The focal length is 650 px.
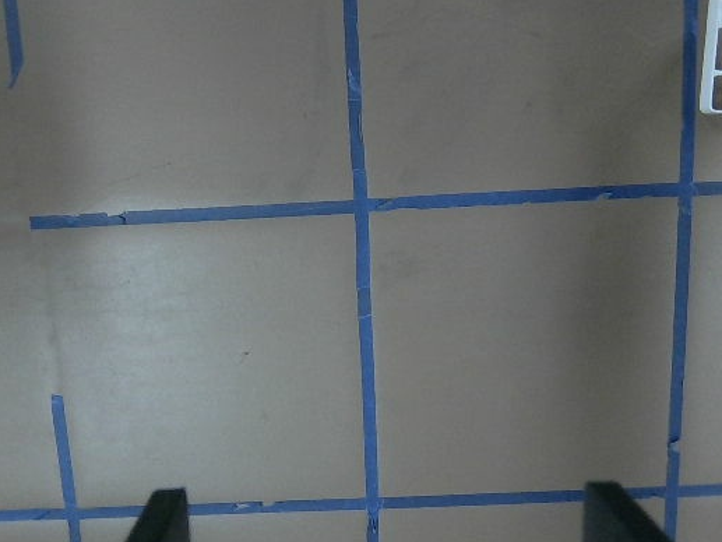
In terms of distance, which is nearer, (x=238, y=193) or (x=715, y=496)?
(x=238, y=193)

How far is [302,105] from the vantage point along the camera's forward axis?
1.534ft

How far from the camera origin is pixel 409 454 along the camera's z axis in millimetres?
518

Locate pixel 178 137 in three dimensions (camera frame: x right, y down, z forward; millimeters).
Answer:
(-134, -98, 470)

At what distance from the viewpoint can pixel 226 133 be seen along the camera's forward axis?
18.51 inches

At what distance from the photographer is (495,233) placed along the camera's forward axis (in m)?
0.487

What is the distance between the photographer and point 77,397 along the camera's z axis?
1.656 feet

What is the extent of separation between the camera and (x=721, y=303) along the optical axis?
1.638 ft

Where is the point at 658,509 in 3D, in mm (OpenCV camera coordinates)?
(237, 190, 529)

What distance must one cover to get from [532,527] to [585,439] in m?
0.084

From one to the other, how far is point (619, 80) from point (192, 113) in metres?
0.307

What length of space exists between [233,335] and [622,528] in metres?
0.399

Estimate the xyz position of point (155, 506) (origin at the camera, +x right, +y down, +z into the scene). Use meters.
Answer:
(-0.043, 0.049, 0.135)

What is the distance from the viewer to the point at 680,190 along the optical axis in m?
0.483

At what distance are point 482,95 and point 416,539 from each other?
352 mm

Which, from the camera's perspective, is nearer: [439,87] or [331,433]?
[439,87]

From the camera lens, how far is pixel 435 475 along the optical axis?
0.522 meters

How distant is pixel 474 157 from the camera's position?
0.477 meters

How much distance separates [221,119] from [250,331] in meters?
0.161

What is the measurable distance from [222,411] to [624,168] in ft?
1.162

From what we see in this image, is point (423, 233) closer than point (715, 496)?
Yes
